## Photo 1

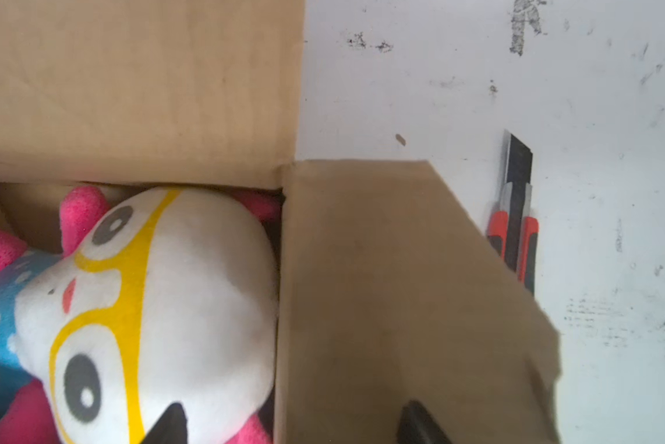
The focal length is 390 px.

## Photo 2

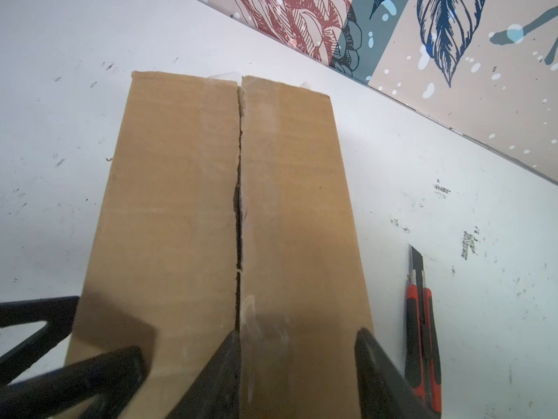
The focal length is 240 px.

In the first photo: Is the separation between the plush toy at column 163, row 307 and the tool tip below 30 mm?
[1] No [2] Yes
1
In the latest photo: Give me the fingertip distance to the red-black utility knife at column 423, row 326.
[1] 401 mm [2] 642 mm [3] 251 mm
3
